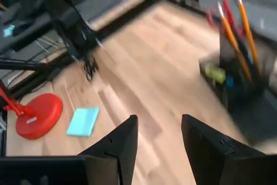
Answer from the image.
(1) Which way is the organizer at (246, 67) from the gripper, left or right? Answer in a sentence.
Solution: For alignment with the organizer at (246, 67), the direction of travel is right.
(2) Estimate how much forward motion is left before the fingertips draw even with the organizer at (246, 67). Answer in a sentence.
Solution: To be level with the organizer at (246, 67), the gripper must still advance 23.1 cm.
